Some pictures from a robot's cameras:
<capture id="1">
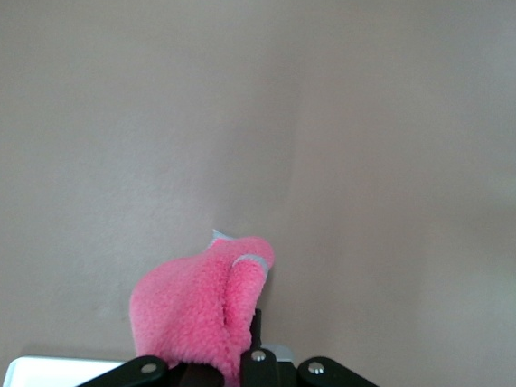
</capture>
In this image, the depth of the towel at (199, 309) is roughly thirteen centimetres.
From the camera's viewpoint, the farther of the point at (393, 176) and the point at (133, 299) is the point at (393, 176).
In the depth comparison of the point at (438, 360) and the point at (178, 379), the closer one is the point at (178, 379).
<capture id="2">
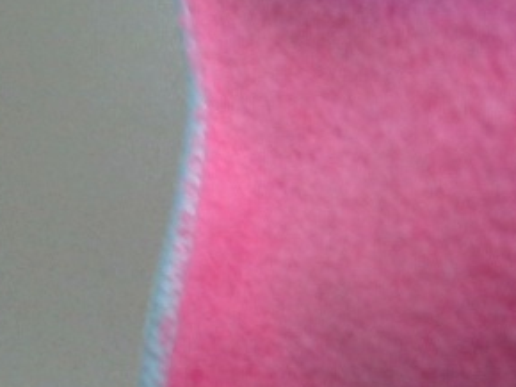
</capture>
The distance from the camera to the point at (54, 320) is thirty centimetres.
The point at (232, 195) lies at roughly nine centimetres from the camera.
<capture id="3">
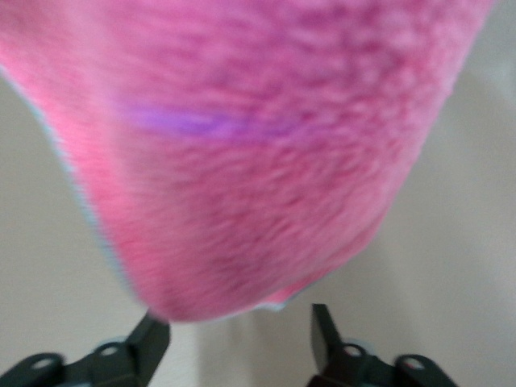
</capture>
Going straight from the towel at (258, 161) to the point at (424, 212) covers twenty-five centimetres.
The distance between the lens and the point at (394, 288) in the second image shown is seven centimetres.
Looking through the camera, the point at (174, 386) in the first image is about ten centimetres away.
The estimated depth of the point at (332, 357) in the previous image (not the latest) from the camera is eight centimetres.
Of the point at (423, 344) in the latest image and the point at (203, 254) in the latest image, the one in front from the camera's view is the point at (203, 254) in the latest image.
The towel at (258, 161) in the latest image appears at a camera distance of eleven centimetres.
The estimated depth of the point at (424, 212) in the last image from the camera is thirty centimetres.
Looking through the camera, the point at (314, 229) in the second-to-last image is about eight centimetres away.
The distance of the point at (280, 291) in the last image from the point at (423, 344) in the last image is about nineteen centimetres.
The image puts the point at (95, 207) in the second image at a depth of thirty-two centimetres.
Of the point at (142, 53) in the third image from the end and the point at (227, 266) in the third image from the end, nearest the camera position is the point at (227, 266) in the third image from the end.
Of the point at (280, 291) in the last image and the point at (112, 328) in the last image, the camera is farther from the point at (112, 328) in the last image.
